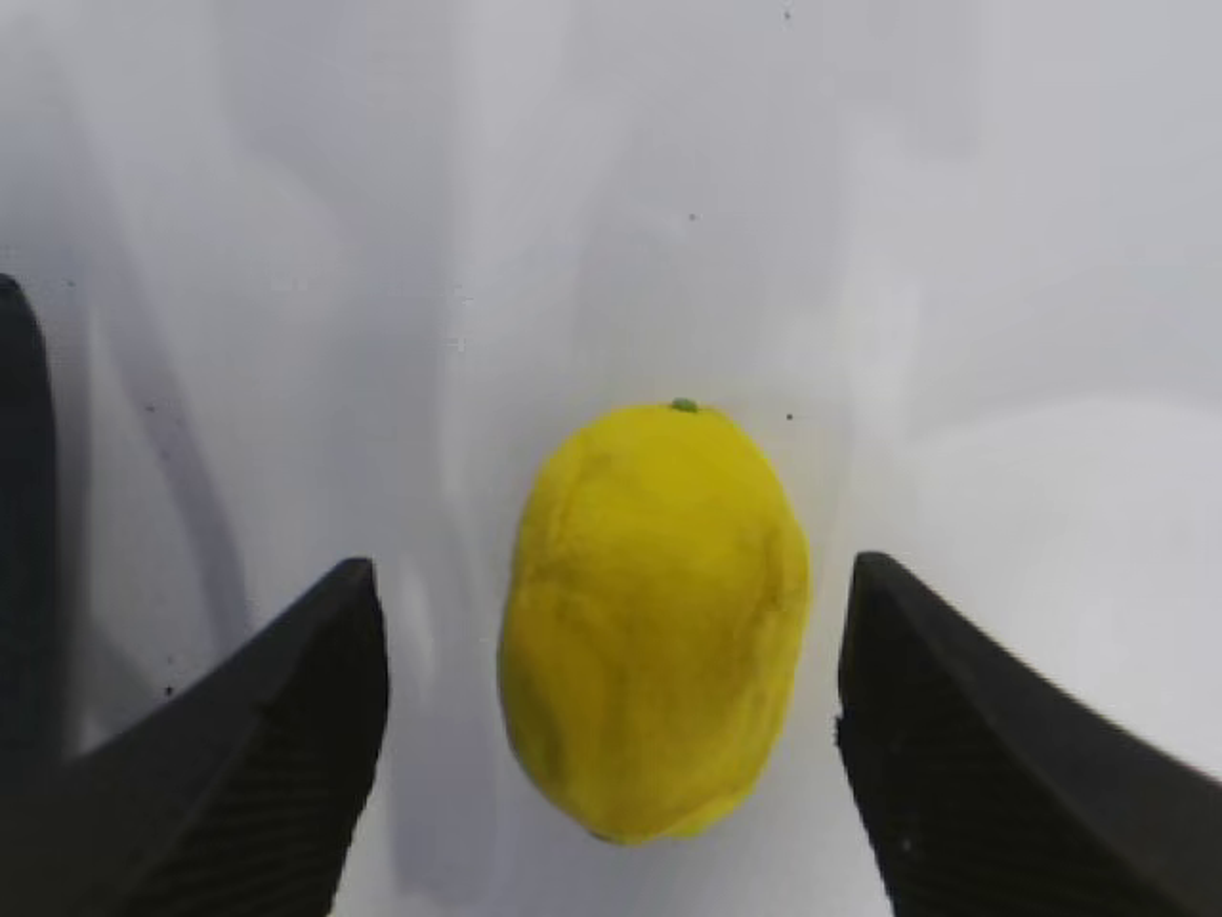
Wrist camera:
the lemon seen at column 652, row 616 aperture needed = 4.5 centimeters
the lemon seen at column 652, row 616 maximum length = 6.7 centimeters
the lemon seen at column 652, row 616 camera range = 12.9 centimeters
